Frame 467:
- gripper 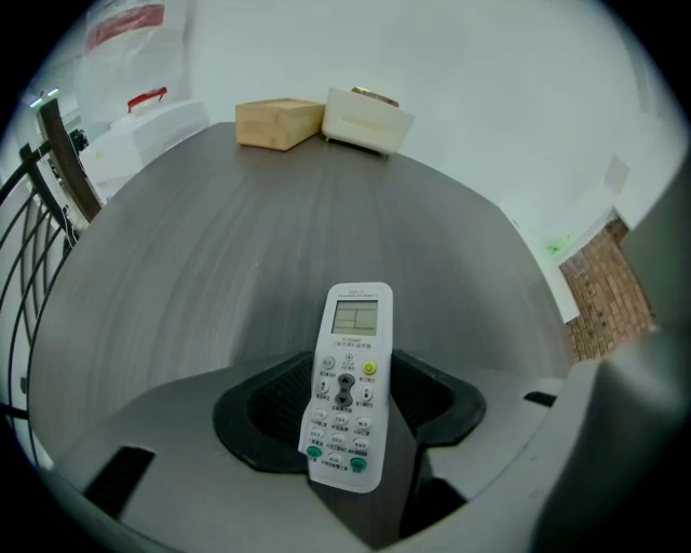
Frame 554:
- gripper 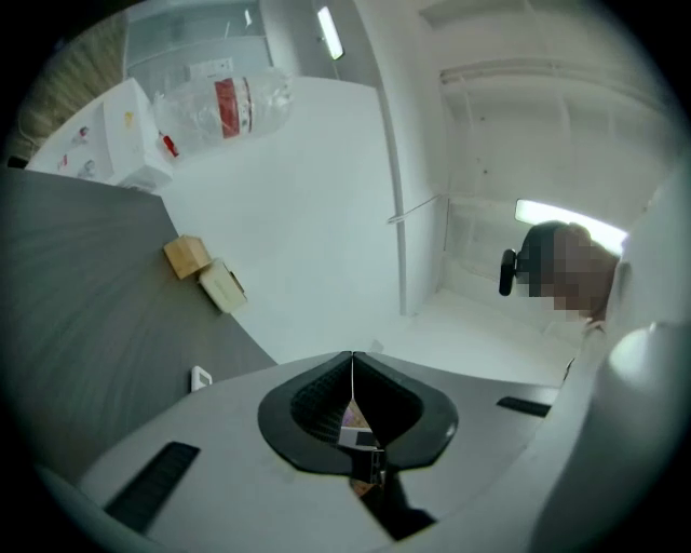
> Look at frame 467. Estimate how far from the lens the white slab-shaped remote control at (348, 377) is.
Its depth is about 3.4 in.
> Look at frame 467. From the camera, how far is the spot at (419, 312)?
Depth: 5.8 in.
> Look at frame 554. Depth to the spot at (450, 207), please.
About 75.0 in.
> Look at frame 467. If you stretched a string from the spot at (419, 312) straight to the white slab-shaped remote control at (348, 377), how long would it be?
Somewhere around 3.8 in.
